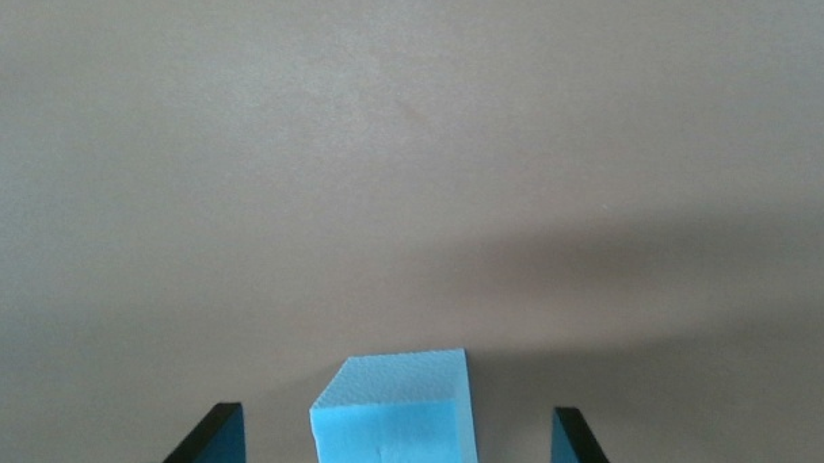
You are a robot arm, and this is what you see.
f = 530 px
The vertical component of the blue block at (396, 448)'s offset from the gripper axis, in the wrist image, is 1 inch down.
